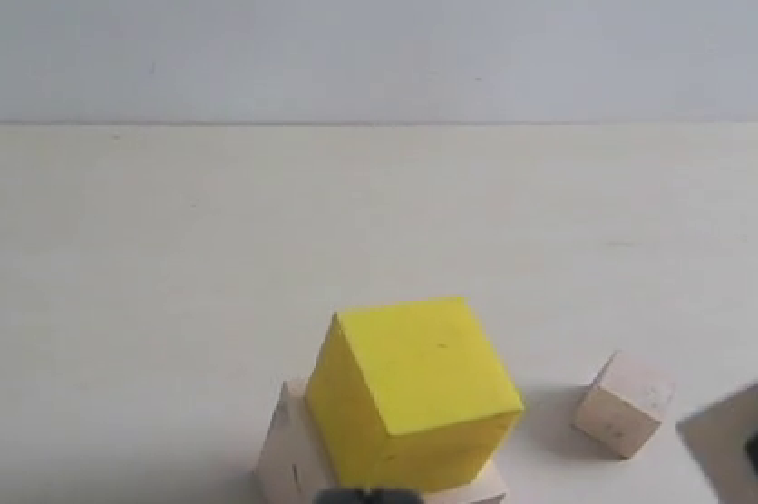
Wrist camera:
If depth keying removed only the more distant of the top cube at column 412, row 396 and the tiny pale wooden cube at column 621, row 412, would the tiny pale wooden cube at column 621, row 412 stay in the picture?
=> No.
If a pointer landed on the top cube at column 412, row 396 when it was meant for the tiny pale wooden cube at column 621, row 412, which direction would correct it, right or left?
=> Right.
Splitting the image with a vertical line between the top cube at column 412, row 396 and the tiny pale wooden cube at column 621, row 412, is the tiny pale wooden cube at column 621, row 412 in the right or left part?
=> Right.
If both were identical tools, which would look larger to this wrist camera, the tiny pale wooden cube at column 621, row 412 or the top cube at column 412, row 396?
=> The top cube.
